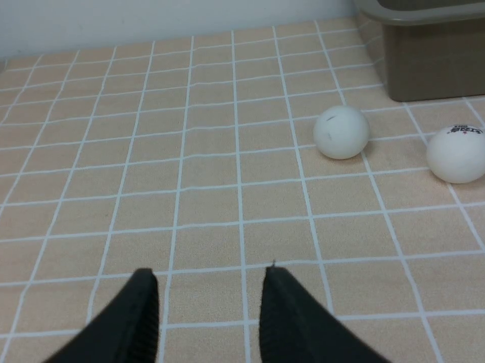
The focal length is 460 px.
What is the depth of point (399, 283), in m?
0.263
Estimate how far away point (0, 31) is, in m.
0.569
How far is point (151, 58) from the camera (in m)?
0.520
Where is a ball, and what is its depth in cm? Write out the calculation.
Location: (459, 147)
Endpoints: (460, 124), (460, 183)
Apparent size = 183 - 124 = 59 px
True size ≈ 3.8 cm
Distance from the camera = focal length × true size / apparent size = 460 × 3.8 / 59 = 29.6 cm
